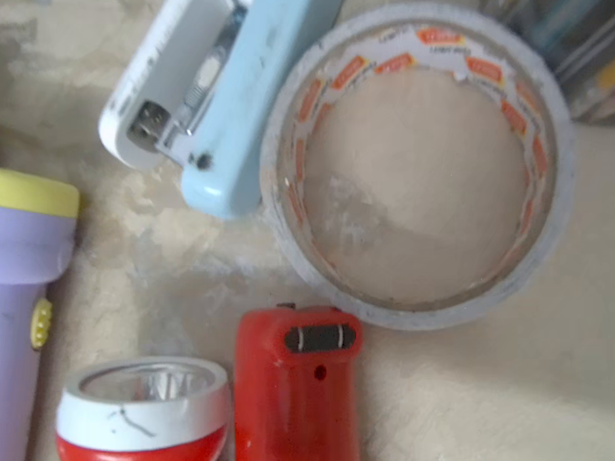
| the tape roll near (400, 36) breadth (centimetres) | 9.1 |
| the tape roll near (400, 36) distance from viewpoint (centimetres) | 13.7 |
